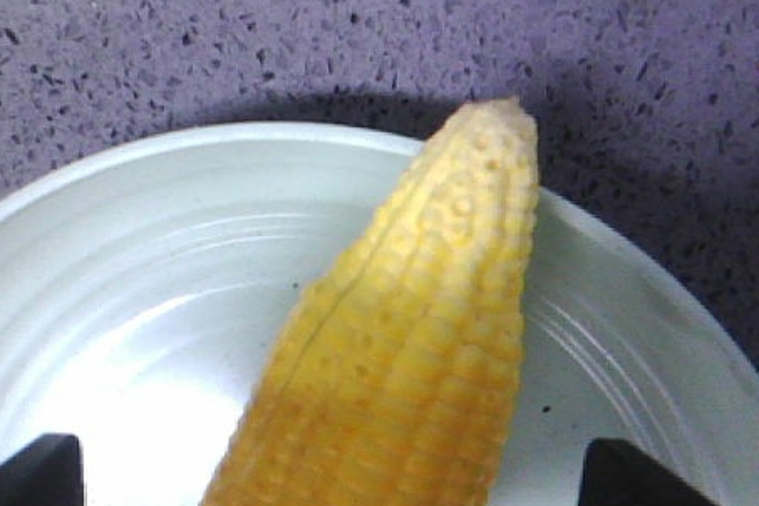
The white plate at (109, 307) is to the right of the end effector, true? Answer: No
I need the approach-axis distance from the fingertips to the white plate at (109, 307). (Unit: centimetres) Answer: 5.6 centimetres
